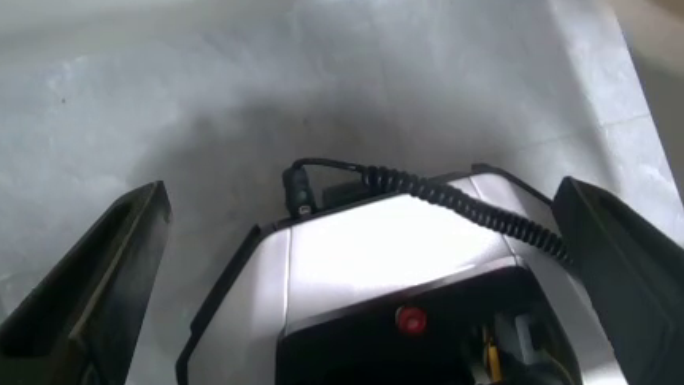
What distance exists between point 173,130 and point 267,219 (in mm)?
168

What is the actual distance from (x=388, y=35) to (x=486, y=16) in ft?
0.482

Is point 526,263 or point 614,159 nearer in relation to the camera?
point 526,263

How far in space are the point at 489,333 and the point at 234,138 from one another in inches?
15.76

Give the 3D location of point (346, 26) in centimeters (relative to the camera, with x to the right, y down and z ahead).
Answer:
(0.6, -22.4, 71.0)

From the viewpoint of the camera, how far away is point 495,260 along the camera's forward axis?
0.492 meters

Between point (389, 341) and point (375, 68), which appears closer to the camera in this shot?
point (389, 341)

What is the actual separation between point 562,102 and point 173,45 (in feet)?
1.828

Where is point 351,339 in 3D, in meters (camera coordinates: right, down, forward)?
(0.009, 0.140, 0.481)

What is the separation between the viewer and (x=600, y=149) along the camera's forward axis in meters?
0.805

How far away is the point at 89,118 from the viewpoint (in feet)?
2.092

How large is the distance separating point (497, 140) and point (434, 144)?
97mm

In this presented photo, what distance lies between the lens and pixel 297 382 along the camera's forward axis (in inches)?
18.78

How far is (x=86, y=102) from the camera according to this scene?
635 mm

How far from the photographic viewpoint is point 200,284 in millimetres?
689

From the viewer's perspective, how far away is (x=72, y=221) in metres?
0.643

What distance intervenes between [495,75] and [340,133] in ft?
0.802

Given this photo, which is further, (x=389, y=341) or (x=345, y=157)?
(x=345, y=157)

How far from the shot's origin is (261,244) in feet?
1.509

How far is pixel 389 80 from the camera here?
0.733 m

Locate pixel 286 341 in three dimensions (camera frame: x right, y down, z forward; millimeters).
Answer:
(-51, 137, 464)
